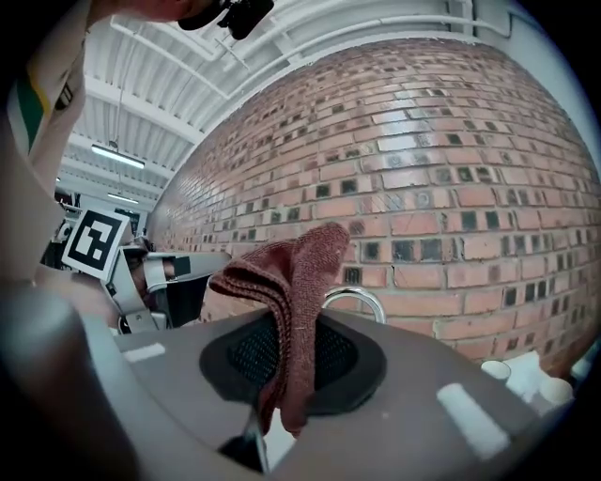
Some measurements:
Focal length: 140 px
The distance between the lens and the faucet spout at x=377, y=307 is 0.227 m.
The range from the camera to the cloth at x=291, y=311 is 0.086 m.
Checking the point at x=208, y=118 against the point at x=412, y=187, the one with less depth is the point at x=412, y=187.
As far as I can tell, the point at x=224, y=161 is 0.818 m from the camera.
In this image, the depth of the point at x=358, y=184 is roughly 0.362 m.
The direct distance between the faucet spout at x=377, y=307 and the cloth at x=291, y=311 works out to 0.220 m.
